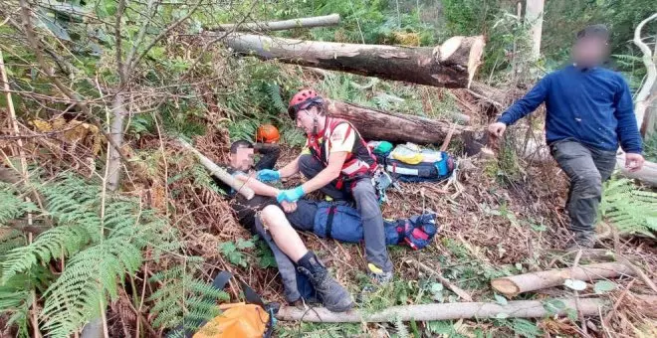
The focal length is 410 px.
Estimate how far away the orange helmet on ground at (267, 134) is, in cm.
475.8
